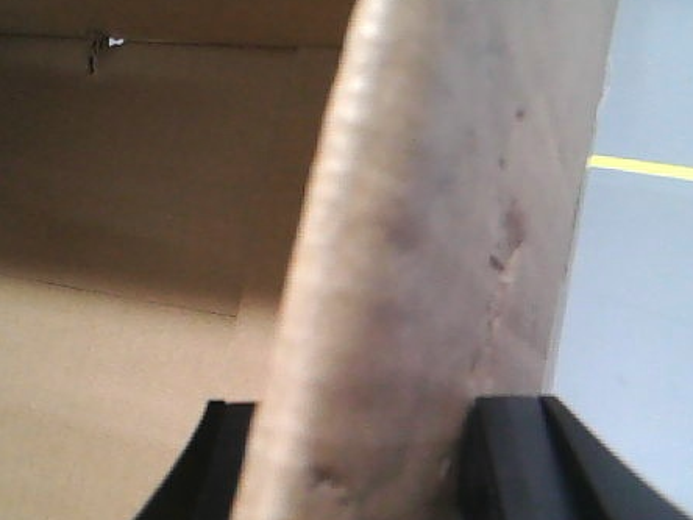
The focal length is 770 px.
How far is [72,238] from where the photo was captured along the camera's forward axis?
392 millimetres

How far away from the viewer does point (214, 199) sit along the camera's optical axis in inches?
14.48

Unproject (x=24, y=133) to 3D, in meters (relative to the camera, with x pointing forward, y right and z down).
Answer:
(0.416, -0.168, -0.066)

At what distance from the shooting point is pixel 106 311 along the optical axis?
37.6cm

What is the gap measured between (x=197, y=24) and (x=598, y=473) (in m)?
0.309

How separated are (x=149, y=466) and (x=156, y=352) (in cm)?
5.0

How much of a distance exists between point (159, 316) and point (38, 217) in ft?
0.297

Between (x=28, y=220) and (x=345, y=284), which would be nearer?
(x=345, y=284)

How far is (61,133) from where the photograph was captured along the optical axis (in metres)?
0.407

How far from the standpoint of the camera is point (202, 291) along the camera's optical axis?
1.194 feet

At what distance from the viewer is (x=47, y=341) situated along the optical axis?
1.257 feet

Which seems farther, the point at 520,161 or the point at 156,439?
the point at 156,439

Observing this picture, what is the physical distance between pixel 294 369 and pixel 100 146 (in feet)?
1.163

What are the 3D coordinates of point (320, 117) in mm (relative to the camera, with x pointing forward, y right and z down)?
(358, -12, -65)

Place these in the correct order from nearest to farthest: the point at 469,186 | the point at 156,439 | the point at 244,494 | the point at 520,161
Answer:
1. the point at 244,494
2. the point at 469,186
3. the point at 520,161
4. the point at 156,439

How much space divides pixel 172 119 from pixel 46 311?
0.112 meters

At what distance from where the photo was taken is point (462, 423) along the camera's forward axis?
0.101 m

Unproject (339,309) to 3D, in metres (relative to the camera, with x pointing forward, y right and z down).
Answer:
(0.070, -0.001, 0.004)

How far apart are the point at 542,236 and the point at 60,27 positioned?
0.330 m

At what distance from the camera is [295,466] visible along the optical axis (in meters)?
0.069

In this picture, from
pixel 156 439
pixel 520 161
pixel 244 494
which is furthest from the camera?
pixel 156 439

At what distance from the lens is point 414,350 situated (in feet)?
0.268
